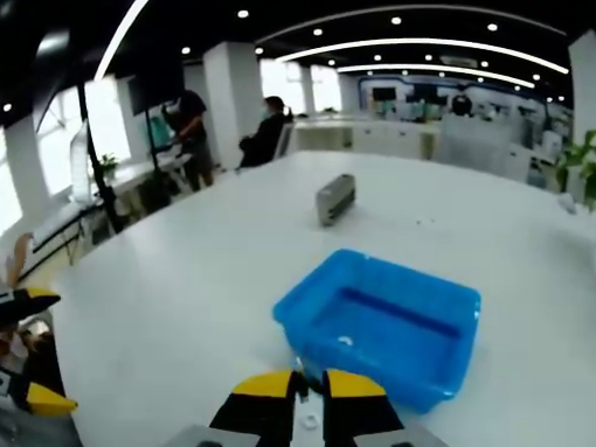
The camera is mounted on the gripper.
The depth of the surface at 303,86 is 5.30 metres.
The container near 380,326 and the surface at 337,144 are 3.61 metres apart.
Measured from the camera, the closer of the container near 380,326 and the surface at 316,78 is the container near 380,326.
Relative to the surface at 435,343, the surface at 337,144 is further back by 3.36 metres.
The surface at 158,172 is at a depth of 1.58 metres.
From the viewpoint of this photo, the surface at 229,88 is 3.26 metres away.
